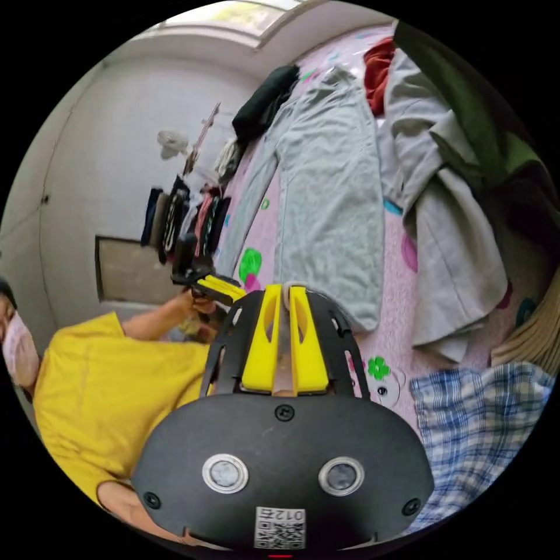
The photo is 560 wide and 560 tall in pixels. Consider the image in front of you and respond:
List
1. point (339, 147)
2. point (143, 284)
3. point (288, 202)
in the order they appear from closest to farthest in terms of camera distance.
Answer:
point (339, 147) → point (288, 202) → point (143, 284)

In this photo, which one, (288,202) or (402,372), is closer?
(402,372)

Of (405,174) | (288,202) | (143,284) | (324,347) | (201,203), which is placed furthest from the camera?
(143,284)

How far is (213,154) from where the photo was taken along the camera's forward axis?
1.204m

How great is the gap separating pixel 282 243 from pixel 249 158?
781 mm

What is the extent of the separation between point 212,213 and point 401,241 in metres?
0.986

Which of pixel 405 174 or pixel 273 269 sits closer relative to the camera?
pixel 405 174

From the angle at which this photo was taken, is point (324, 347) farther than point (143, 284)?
No

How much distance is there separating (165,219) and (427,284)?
1130 mm

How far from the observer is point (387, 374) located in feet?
0.615

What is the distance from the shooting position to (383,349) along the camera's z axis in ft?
0.660

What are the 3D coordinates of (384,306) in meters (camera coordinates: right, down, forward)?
(0.149, 0.030, 0.209)

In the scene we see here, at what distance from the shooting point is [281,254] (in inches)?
16.02

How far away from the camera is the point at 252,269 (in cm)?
52.3

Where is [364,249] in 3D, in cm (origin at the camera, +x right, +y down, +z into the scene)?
(13.2, -5.8, 24.0)

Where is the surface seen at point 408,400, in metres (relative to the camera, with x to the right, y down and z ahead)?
(0.175, 0.159, 0.153)

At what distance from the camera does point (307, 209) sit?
352 millimetres

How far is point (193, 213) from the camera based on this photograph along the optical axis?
808mm

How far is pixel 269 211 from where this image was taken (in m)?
0.481

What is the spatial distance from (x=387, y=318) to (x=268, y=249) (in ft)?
1.185

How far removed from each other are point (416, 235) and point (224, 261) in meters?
0.773

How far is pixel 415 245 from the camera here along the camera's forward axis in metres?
0.174

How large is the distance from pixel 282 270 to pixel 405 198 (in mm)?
299
